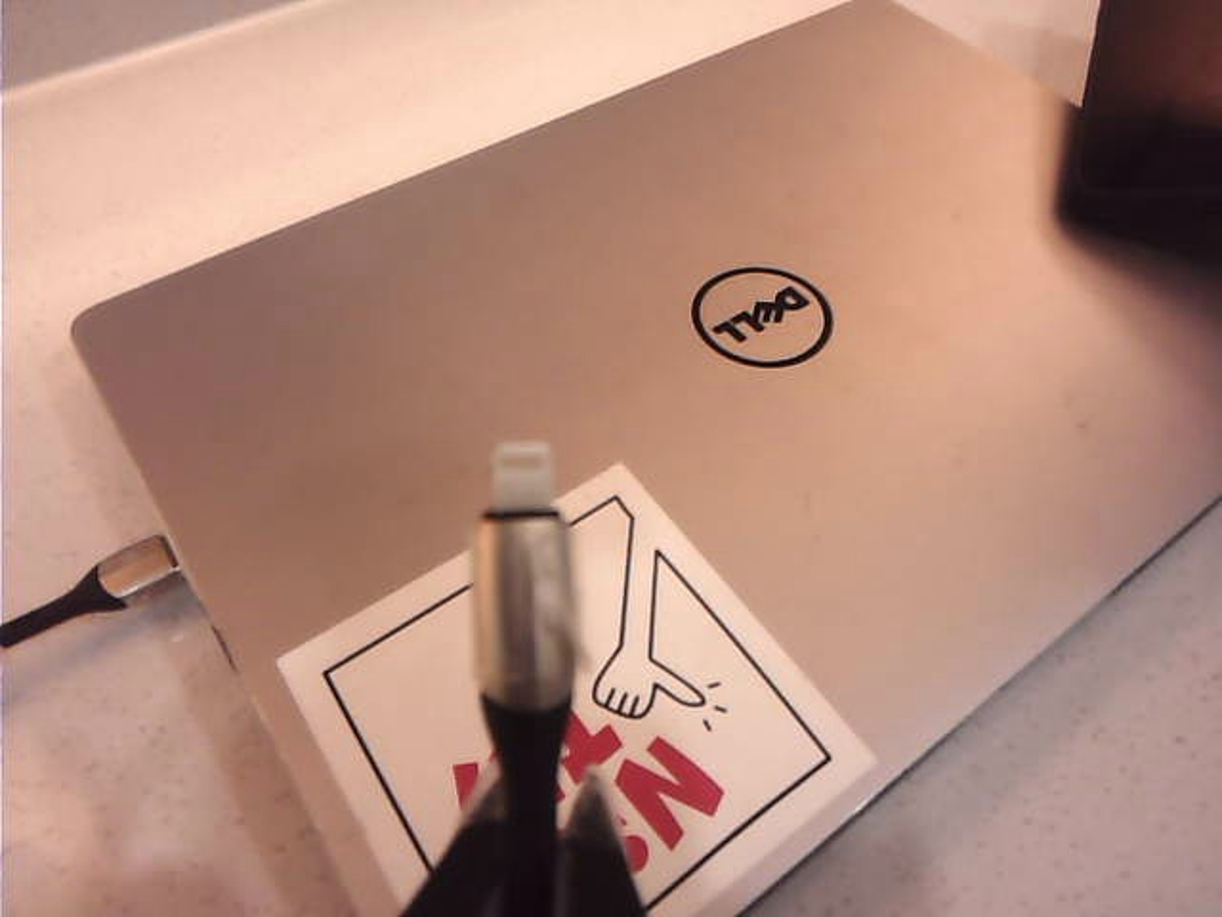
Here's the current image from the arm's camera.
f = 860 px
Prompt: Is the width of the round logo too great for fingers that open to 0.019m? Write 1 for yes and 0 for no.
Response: 1

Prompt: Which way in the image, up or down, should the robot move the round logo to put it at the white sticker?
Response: down

